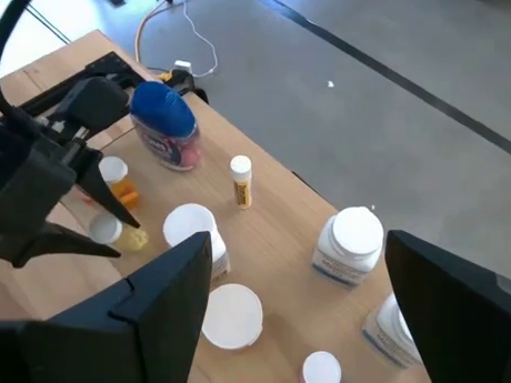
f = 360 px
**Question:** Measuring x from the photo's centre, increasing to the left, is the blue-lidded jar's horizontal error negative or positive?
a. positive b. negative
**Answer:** a.

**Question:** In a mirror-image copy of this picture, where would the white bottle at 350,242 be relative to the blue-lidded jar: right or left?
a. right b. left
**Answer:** b.

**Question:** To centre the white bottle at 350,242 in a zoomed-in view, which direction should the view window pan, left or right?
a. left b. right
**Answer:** b.

